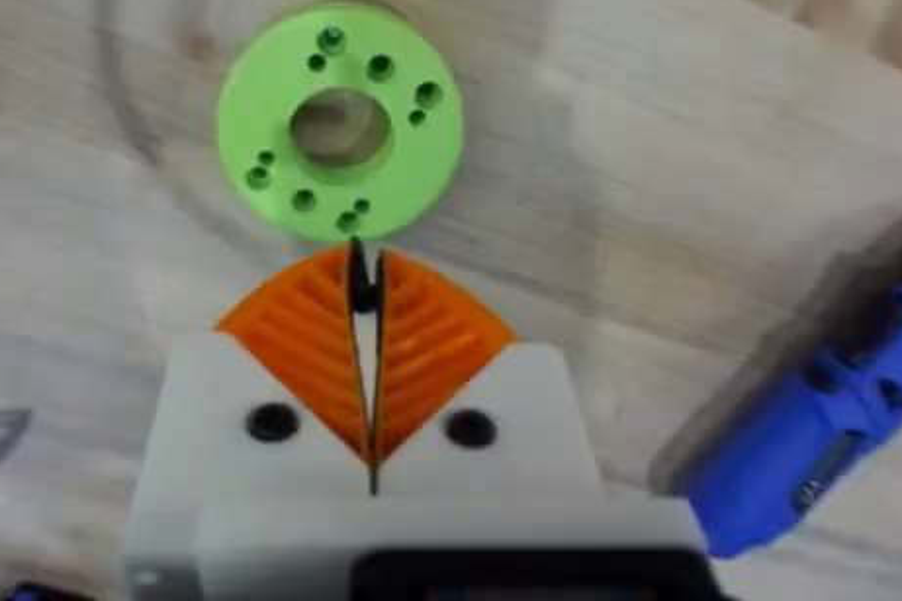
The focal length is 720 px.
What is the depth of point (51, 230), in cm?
29.4
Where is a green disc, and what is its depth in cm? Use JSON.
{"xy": [341, 51], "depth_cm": 24.0}
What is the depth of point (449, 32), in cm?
25.7
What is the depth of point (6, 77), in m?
0.262
